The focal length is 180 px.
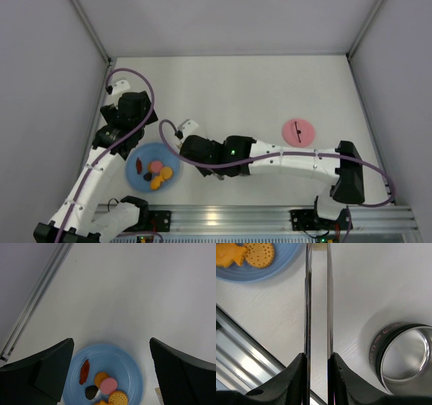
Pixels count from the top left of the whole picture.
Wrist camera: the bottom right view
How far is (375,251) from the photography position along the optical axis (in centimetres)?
29.9

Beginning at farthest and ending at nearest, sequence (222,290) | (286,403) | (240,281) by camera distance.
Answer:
(222,290), (240,281), (286,403)

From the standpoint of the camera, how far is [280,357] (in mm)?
316

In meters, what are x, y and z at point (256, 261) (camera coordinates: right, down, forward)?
(-0.103, -0.096, 0.279)

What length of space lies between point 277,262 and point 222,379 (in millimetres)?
223

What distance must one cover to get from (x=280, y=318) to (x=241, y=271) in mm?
96

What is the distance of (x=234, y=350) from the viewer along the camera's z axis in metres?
0.310

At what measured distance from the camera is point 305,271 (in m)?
0.299

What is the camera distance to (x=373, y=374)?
12.91 inches

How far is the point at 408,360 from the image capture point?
32.1cm

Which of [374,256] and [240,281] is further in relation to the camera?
[374,256]

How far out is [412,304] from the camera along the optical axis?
314 millimetres

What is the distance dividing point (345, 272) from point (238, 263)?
16.6 cm

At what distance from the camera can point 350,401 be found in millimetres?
60

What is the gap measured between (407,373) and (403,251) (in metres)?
0.210

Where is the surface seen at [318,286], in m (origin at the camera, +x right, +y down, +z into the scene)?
(-0.009, -0.062, 0.303)

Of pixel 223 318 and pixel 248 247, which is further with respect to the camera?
pixel 223 318
